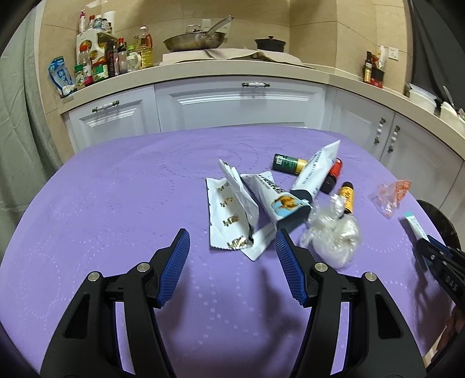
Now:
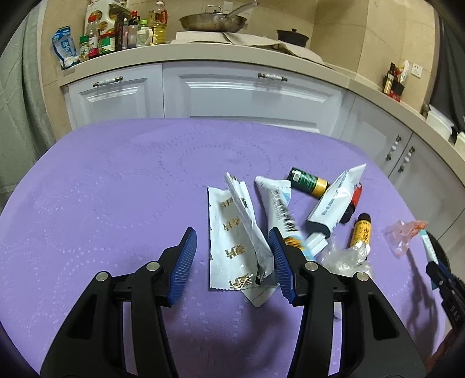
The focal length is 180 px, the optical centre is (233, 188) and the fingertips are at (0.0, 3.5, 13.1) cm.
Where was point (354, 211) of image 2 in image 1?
[336, 182]
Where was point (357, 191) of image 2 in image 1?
[336, 165]
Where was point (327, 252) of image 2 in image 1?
[312, 213]
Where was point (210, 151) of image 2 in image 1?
[205, 152]
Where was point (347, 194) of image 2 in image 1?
[324, 165]
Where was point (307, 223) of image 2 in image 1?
[291, 192]
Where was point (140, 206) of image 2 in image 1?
[149, 198]
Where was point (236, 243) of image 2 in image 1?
[231, 214]
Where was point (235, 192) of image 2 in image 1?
[228, 173]
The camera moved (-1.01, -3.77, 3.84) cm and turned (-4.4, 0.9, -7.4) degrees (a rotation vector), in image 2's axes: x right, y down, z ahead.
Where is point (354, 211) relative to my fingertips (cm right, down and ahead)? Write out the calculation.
In image 1: (336, 182)
Lens distortion: too large to triangulate
Depth by eye ≈ 20.8 cm
Right of the camera ≈ 16.9 cm
Down from the camera ≈ 3.2 cm
From the fingertips = (right, down, depth) − fingertips = (16.9, 3.2, 20.8) − (0.0, 3.5, 13.1) = (16.9, -0.3, 7.7) cm
Would the fingertips close on that exact spot? no
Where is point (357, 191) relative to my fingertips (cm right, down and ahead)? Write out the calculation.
In image 1: (336, 165)
Lens distortion: too large to triangulate
Depth by eye ≈ 20.4 cm
Right of the camera ≈ 17.0 cm
Down from the camera ≈ 0.5 cm
From the fingertips = (right, down, depth) − fingertips = (17.0, 0.5, 20.4) − (0.0, 3.5, 13.1) = (17.0, -3.0, 7.3) cm
Would the fingertips close on that exact spot? no
